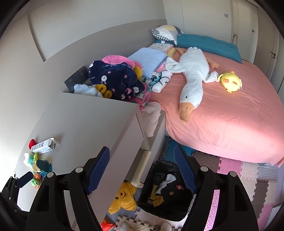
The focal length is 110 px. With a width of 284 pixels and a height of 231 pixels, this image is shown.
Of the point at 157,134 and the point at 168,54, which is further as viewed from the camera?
the point at 168,54

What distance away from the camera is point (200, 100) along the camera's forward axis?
1.851 ft

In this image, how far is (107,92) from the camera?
0.514 meters

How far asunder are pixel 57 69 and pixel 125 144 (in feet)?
1.799

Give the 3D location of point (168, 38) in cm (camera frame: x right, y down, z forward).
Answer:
(37.3, -114.5, 120.5)

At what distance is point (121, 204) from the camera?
25.78 inches

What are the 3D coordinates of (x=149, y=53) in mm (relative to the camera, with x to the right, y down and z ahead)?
(66, -570, 822)

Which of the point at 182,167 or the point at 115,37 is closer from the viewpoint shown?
the point at 182,167

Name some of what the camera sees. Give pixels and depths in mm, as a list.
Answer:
- pink bed (221, 110): 566 mm
- black-lined trash bin (165, 193): 686 mm
- white goose plush (192, 76): 660 mm
- yellow chick plush (230, 81): 599 mm

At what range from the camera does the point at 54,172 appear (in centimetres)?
20.5

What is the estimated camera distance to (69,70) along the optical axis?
0.485 metres

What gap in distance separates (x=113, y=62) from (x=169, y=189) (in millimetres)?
965

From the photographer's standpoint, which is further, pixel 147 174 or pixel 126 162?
pixel 147 174

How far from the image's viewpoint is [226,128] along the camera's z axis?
0.543 metres

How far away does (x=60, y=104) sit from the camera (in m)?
0.403

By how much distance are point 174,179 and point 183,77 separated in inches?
31.94

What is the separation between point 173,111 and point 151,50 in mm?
619

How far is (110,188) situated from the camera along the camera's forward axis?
0.252 meters
